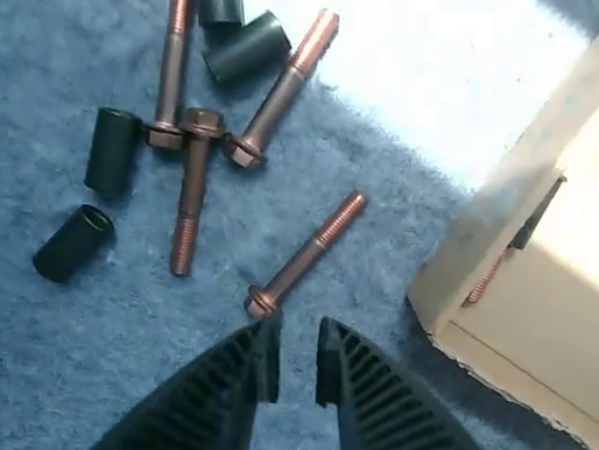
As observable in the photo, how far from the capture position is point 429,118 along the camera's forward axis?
0.233 m

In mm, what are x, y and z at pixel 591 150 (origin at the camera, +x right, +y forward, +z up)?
(132, 234, 33)

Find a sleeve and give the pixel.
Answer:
(534, 223)

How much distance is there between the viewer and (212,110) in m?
0.233

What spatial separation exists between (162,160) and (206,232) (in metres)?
0.038

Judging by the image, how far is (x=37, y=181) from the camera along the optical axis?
24.1cm

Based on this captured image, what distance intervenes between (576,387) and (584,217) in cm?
8.7

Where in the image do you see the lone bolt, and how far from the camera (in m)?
(303, 252), 0.240 m

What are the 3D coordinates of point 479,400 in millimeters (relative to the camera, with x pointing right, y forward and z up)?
(91, 261, -88)

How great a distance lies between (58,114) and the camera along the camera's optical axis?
0.235 m

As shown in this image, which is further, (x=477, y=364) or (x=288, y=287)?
(x=288, y=287)

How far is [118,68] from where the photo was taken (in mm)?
230

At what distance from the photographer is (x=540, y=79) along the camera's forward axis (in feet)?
0.754

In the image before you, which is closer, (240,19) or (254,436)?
(240,19)

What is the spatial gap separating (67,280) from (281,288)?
0.329ft

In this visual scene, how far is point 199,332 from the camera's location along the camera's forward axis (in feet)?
0.835

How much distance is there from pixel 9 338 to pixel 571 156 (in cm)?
25.8

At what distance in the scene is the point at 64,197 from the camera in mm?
242
